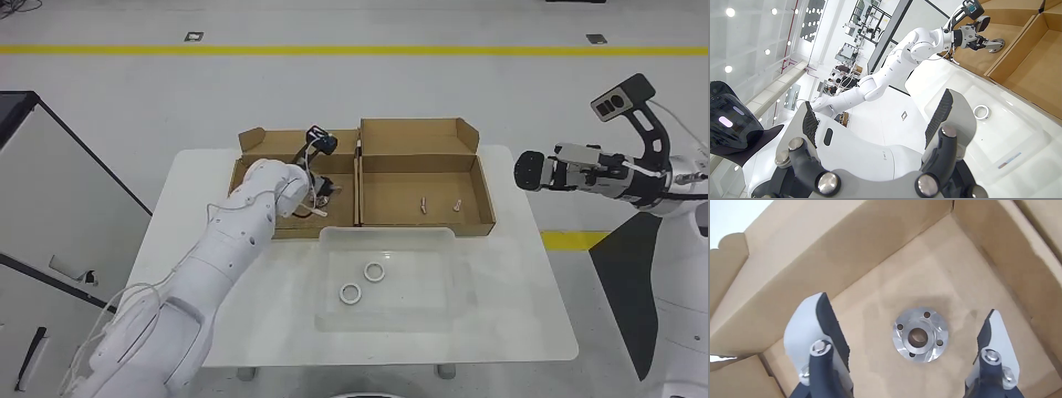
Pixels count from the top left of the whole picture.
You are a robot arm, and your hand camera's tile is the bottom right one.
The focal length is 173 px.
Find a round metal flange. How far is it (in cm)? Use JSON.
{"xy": [919, 338], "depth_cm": 16.0}
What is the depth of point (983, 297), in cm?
16.5
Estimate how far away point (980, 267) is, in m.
0.165
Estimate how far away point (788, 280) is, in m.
0.149
